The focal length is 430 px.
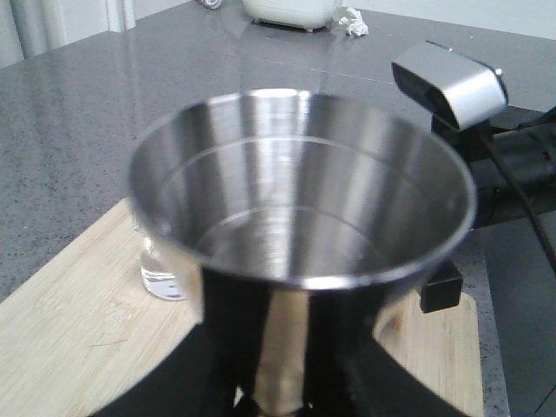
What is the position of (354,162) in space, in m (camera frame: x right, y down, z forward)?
(0.020, -0.008, 0.111)

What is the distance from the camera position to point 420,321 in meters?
0.28

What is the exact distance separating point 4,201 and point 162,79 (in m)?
0.33

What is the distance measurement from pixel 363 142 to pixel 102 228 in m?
0.27

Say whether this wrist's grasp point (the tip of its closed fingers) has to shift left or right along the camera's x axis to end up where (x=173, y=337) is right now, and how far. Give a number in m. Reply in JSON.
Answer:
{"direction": "left", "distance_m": 0.061}

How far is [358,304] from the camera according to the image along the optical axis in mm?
60

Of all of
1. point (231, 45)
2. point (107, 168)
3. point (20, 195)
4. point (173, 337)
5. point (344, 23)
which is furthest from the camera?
point (344, 23)

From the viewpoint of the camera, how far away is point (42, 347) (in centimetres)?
23.7

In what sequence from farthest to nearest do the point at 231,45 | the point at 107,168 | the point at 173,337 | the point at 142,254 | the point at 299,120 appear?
the point at 231,45 → the point at 107,168 → the point at 142,254 → the point at 173,337 → the point at 299,120

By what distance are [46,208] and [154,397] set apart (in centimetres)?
35.2

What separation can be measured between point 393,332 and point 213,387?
0.23m

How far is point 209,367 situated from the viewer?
7.1 centimetres

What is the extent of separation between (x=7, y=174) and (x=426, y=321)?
0.38 meters

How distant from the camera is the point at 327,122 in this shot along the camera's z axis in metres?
0.11

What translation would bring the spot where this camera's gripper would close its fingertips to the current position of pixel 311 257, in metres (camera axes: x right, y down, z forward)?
(0.010, -0.014, 0.007)

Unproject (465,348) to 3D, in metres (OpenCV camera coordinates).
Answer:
(0.114, 0.096, 0.263)

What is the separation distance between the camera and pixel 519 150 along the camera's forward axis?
27.1 cm

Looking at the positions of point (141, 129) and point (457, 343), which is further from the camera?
point (141, 129)

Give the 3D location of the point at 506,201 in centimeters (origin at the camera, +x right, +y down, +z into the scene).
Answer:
(13.8, 0.6, 26.3)

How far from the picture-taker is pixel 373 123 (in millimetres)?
105

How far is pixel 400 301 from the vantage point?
0.232 ft

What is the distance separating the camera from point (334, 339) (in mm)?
66

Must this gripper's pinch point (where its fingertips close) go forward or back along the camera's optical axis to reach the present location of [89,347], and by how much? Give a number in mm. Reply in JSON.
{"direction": "forward", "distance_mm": 124}

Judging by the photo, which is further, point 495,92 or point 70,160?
point 70,160

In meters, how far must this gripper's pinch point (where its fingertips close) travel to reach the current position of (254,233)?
0.02

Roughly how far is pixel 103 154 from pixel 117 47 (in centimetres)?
36.6
